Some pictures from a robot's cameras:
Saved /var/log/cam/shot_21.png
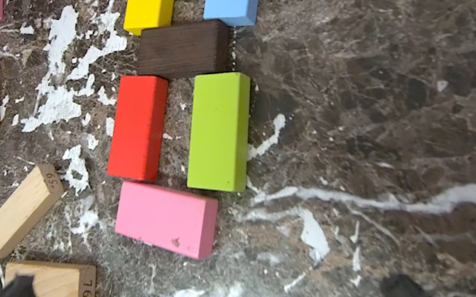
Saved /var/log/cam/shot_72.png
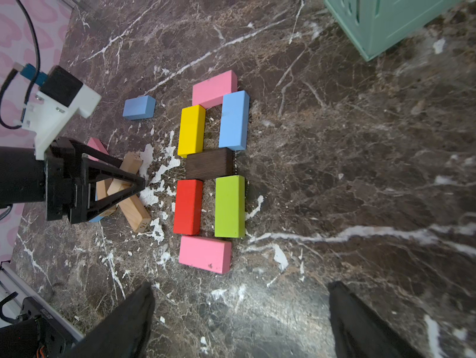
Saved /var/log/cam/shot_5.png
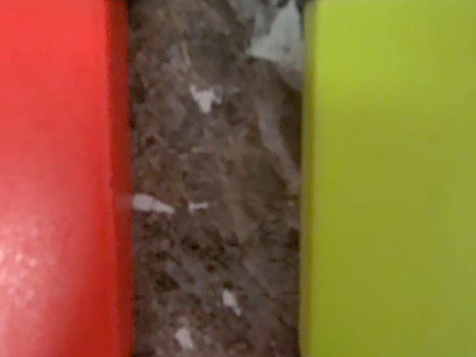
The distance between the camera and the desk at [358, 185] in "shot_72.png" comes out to 17.0 centimetres.
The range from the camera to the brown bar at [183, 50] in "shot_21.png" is 23.3 centimetres.
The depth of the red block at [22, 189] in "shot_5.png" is 7.3 centimetres.
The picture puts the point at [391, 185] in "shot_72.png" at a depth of 15.9 centimetres.
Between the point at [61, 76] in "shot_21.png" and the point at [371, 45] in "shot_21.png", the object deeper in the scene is the point at [61, 76] in "shot_21.png".
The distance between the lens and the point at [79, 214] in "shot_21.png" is 28.0 centimetres.
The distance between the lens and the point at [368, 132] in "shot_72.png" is 17.2 centimetres.
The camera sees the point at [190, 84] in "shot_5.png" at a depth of 8.4 centimetres.
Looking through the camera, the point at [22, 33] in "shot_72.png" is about 55.2 centimetres away.
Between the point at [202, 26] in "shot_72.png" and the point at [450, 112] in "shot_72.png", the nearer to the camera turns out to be the point at [450, 112] in "shot_72.png".
